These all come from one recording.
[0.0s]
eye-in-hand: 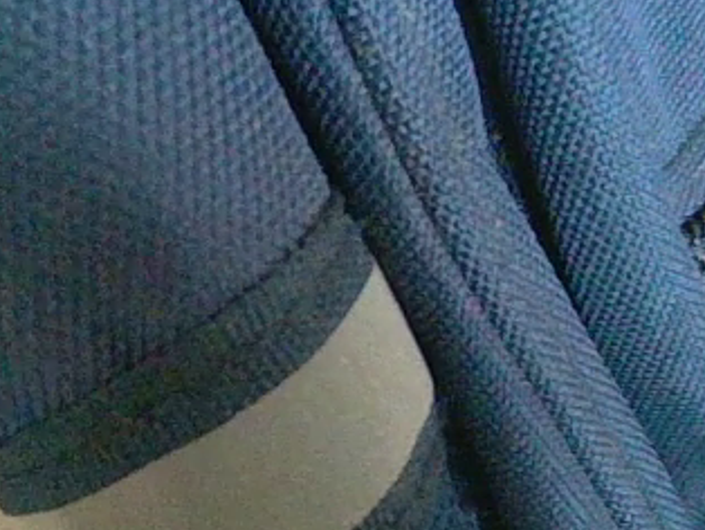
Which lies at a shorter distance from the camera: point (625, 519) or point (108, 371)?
point (108, 371)
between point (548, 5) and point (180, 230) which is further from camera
point (548, 5)
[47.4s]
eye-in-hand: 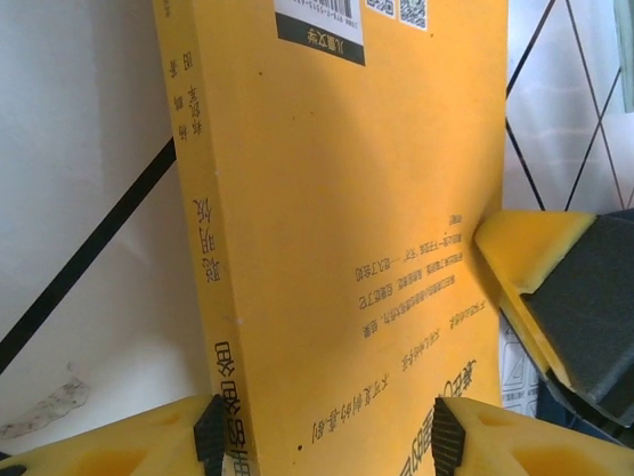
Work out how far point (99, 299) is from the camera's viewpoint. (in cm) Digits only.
9.8
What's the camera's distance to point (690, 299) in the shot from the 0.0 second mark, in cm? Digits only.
11.0
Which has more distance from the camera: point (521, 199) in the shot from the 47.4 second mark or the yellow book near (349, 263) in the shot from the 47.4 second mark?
point (521, 199) in the shot from the 47.4 second mark
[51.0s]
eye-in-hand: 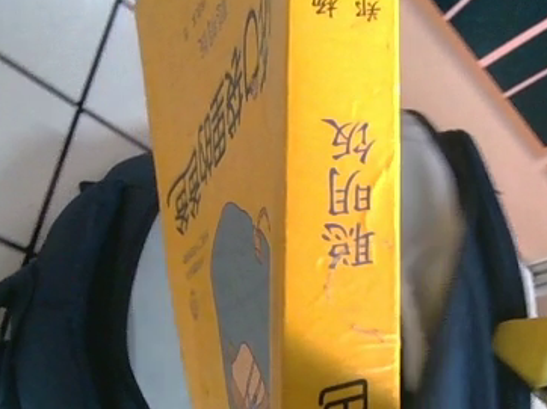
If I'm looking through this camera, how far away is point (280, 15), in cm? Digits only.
7.0
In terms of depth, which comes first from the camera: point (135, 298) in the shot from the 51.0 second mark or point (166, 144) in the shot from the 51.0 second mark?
point (166, 144) in the shot from the 51.0 second mark
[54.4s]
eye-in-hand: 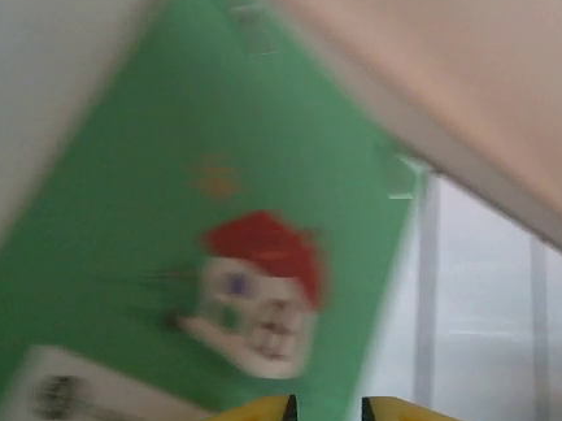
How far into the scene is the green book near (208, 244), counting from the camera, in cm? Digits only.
10.6
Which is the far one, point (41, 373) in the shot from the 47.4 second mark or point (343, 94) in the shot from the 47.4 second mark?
point (343, 94) in the shot from the 47.4 second mark
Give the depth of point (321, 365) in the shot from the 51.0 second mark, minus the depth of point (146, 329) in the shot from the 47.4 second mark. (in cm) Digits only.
-4.3
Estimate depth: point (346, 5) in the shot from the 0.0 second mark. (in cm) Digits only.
7.4
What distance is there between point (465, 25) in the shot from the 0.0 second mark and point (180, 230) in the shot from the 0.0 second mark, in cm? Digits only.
4.4
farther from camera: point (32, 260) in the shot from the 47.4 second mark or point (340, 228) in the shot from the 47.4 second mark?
point (340, 228) in the shot from the 47.4 second mark
